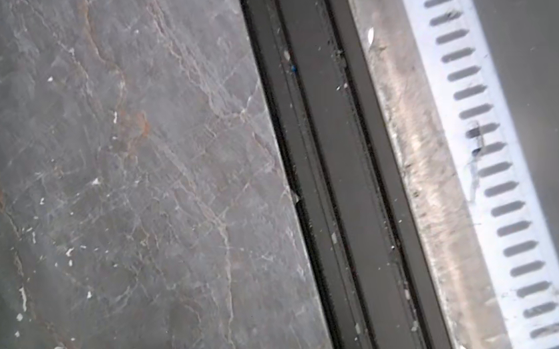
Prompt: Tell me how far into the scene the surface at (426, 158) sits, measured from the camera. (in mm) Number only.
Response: 257

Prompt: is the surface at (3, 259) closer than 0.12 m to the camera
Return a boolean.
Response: False

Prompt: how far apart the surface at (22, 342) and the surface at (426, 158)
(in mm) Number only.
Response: 263

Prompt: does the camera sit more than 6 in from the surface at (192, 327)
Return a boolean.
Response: True

